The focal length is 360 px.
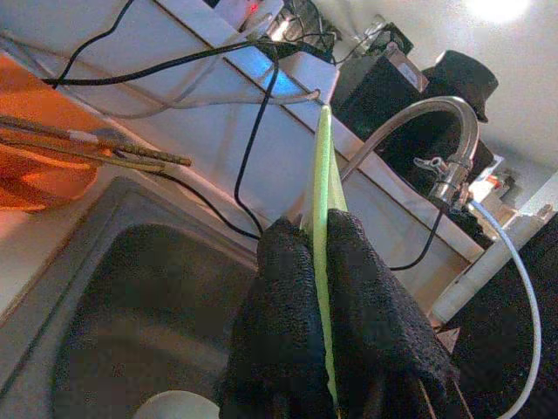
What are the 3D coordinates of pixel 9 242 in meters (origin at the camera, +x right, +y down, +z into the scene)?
(-0.192, 0.021, 0.246)

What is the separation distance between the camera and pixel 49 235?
276 millimetres

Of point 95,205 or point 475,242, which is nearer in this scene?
point 95,205

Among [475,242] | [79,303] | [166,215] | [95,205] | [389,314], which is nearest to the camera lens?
[389,314]

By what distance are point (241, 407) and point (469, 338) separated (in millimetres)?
582

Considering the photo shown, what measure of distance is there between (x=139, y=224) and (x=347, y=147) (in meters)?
0.305

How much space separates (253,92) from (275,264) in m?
0.429

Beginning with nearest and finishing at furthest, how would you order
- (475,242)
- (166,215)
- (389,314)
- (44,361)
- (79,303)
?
1. (389,314)
2. (44,361)
3. (79,303)
4. (166,215)
5. (475,242)

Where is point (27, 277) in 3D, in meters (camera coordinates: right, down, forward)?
(-0.171, 0.043, 0.234)

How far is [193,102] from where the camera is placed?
458 mm

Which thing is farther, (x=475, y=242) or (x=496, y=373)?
(x=475, y=242)

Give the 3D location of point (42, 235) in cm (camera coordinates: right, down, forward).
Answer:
(-18.7, 1.7, 27.2)

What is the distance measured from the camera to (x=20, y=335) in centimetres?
20.2

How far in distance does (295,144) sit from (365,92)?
173 mm

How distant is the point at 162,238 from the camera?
41.8 cm

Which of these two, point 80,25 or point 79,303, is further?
point 80,25

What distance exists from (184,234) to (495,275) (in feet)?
1.586

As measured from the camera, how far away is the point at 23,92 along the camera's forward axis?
1.050 ft

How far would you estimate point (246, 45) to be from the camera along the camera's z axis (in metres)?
0.419

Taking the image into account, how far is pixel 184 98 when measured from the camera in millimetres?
453

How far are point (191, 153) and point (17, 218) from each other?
253 mm

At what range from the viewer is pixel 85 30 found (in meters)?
0.394

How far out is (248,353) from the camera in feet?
0.200
